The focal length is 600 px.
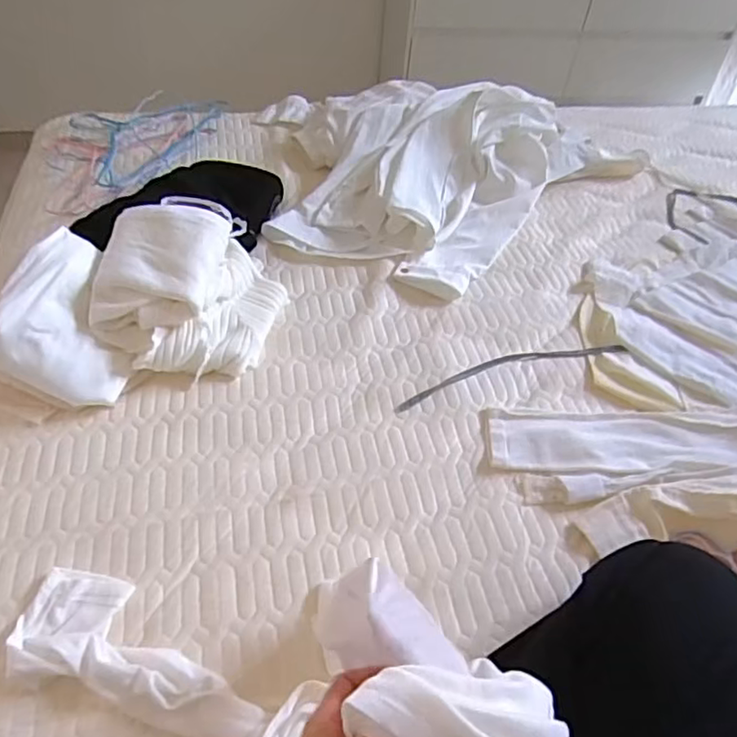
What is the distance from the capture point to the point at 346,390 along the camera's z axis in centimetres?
77.4

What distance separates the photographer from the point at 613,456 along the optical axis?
71.6 cm

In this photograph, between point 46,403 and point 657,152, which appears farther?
point 657,152

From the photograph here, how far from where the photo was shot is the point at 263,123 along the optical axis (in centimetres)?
124.8

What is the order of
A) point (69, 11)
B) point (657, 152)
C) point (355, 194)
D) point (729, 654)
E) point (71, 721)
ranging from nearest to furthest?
1. point (729, 654)
2. point (71, 721)
3. point (355, 194)
4. point (657, 152)
5. point (69, 11)

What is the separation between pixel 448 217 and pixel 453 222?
0.054 feet

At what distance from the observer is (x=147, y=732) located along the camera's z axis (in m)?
0.51

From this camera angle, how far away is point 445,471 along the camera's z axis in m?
0.70

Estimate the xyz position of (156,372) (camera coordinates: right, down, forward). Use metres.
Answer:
(-0.268, 0.006, 0.762)

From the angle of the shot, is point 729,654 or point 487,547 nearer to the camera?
point 729,654

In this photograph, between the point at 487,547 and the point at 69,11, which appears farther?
the point at 69,11

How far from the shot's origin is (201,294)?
746 millimetres

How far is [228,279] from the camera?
2.668 ft

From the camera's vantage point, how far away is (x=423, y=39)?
213.2 centimetres

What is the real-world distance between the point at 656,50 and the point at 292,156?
1.60 m

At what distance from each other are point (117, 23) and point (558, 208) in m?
2.00

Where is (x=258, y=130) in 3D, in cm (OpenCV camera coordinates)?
(-22.4, -48.7, 123.4)

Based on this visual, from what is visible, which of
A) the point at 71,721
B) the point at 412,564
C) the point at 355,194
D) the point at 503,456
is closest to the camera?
the point at 71,721

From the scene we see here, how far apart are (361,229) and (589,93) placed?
60.43 inches

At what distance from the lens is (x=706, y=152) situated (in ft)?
4.29

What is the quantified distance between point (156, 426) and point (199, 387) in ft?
0.23

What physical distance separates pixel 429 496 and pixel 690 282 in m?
0.60

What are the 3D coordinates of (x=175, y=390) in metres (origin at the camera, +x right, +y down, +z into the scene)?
(-0.240, 0.027, 0.752)
